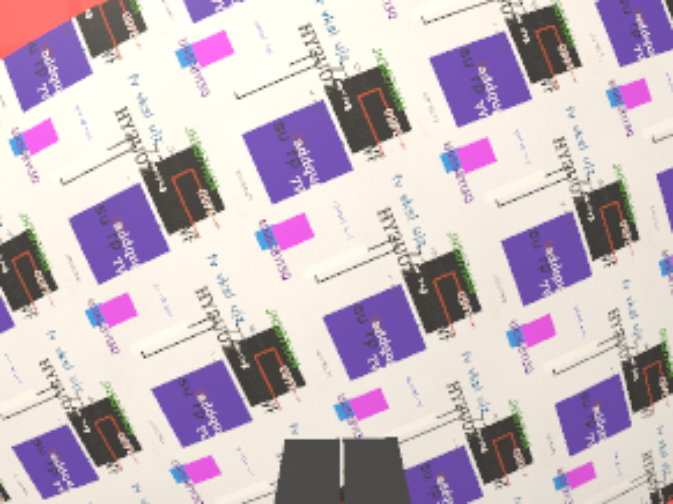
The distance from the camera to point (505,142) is one hundred fifty-eight millimetres.
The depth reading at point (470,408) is one hundred sixty-eight millimetres.
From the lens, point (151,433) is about one hundred sixty-five millimetres away.
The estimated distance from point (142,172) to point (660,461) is one hundred eighty-one millimetres.
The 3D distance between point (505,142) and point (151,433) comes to one hundred twenty-six millimetres.
